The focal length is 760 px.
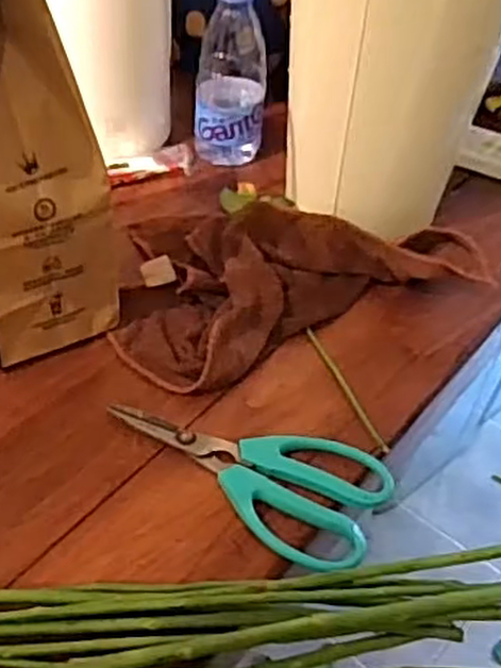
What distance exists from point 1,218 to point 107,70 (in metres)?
0.292

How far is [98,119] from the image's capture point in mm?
707

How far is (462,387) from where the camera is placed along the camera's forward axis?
1.371 meters

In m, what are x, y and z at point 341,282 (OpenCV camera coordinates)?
(0.069, -0.039, 0.624)

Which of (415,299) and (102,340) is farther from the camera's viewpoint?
(415,299)

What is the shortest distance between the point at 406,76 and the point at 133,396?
297 millimetres

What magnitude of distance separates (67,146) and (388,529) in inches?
42.53

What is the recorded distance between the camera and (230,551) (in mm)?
439

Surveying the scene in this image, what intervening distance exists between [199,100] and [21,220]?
32.0 cm

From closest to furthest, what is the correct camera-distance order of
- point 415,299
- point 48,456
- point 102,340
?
point 48,456
point 102,340
point 415,299

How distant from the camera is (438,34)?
55.0 centimetres

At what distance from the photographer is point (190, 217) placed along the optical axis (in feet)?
2.221

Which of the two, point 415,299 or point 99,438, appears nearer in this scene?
point 99,438

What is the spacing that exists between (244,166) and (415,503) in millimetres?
852

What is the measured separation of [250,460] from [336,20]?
31.5cm

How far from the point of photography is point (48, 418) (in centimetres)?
50.0

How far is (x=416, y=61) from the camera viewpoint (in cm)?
56.6

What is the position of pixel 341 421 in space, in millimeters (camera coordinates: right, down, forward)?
(59, 60, 525)

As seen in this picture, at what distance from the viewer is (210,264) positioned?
2.089ft

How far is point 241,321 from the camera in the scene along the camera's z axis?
54.4 cm

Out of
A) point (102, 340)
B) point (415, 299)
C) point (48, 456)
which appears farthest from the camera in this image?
point (415, 299)

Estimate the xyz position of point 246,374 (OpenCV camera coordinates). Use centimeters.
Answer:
(-0.5, 3.0, 54.5)
